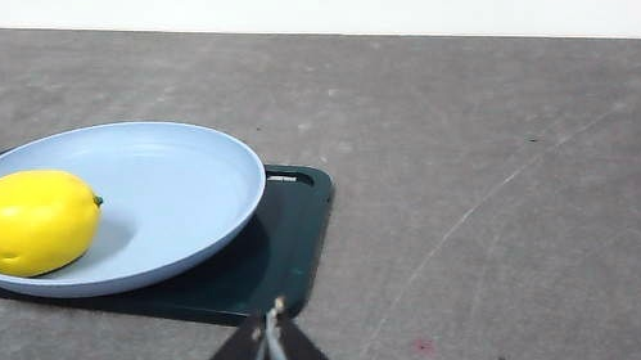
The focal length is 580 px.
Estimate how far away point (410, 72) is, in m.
0.606
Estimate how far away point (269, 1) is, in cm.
72.6
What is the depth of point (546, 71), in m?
0.591
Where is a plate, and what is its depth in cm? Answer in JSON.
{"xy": [186, 184], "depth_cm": 40.0}
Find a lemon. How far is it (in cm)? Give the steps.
Pixel: (27, 221)
Edges: (25, 171), (25, 275)
Apparent span = 275 − 171 = 104 px
Physical span ≈ 5.7 cm
Depth = focal length × physical span ÷ apparent span = 580 × 5.7 ÷ 104 = 31.8 cm
